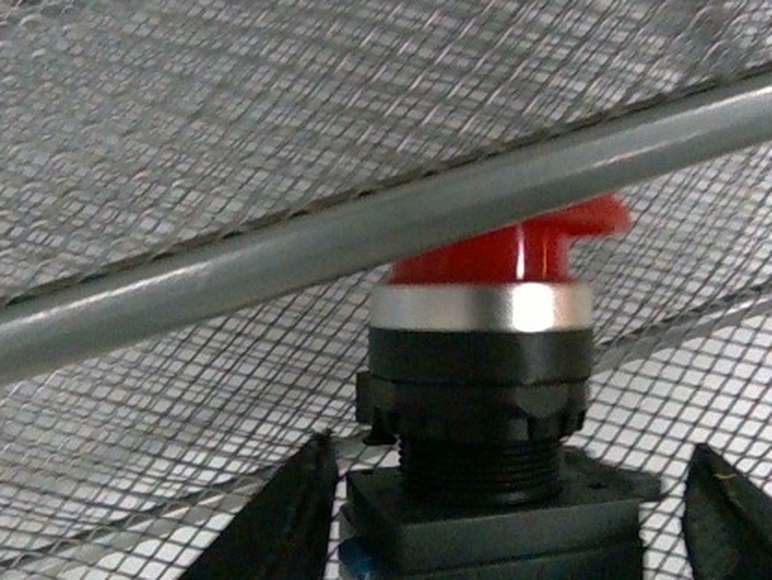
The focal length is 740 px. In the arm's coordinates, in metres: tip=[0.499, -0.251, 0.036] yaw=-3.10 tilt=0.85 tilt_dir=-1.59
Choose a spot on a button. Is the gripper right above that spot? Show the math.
Button: at (484, 386)
Where the gripper would land: (497, 438)
Error right in the picture: about -0.004 m
Error up in the picture: about 0.004 m
Picture right, in the arm's axes = (cos(yaw), sin(yaw)) = (cos(-3.10), sin(-3.10)) = (-0.999, -0.042)
Picture up, in the arm's axes = (-sin(yaw), cos(yaw)) = (0.042, -0.999)
Move = error right * picture right + error up * picture up = -0.004 * (-0.999, -0.042) + 0.004 * (0.042, -0.999) = (0.004, -0.004) m
New position = tip + move = (0.499, -0.251) + (0.004, -0.004) = (0.503, -0.255) m
Distance to move = sqrt(0.004^2 + (-0.004)^2) = 0.006 m
Lined up (within 0.02 m)? 0.006 < 0.02, so yes
